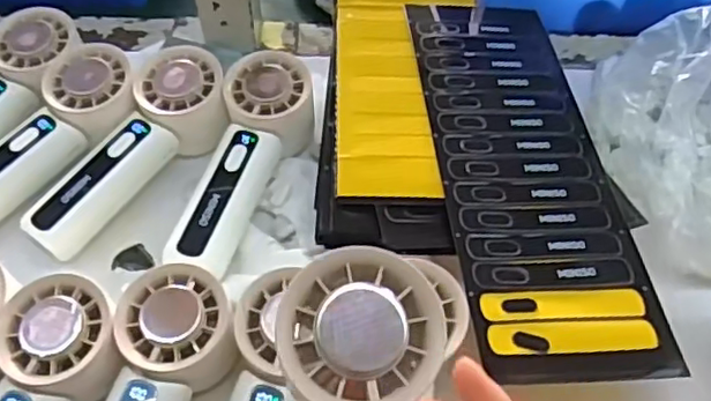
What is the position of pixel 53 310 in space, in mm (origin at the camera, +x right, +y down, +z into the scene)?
(-153, 55, 364)

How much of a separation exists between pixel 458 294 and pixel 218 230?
148 mm

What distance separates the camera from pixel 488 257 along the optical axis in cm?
40.3

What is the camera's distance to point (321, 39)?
581 mm

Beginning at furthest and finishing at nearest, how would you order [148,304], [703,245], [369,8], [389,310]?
[369,8]
[703,245]
[148,304]
[389,310]

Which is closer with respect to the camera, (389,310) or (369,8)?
(389,310)

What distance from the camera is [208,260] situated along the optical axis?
413 mm

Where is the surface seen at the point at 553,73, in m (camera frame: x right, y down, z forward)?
(0.145, -0.093, 0.517)

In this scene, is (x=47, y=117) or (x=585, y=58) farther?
(x=585, y=58)

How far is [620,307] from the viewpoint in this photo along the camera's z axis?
390mm

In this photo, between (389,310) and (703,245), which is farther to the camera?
(703,245)

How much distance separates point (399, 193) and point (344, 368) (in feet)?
0.68

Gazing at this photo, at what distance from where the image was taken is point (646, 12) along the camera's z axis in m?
0.58

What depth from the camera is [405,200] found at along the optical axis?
431 millimetres

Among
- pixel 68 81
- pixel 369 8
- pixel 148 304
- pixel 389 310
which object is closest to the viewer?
pixel 389 310

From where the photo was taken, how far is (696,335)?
414mm

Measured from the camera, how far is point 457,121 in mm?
472

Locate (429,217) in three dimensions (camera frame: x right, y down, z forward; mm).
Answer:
(44, 10, 421)

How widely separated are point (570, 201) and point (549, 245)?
0.130 feet

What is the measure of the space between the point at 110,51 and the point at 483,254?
28.9 cm

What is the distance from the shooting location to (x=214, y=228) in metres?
0.42

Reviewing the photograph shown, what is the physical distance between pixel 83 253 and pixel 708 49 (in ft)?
1.35

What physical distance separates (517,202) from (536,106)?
0.09 meters
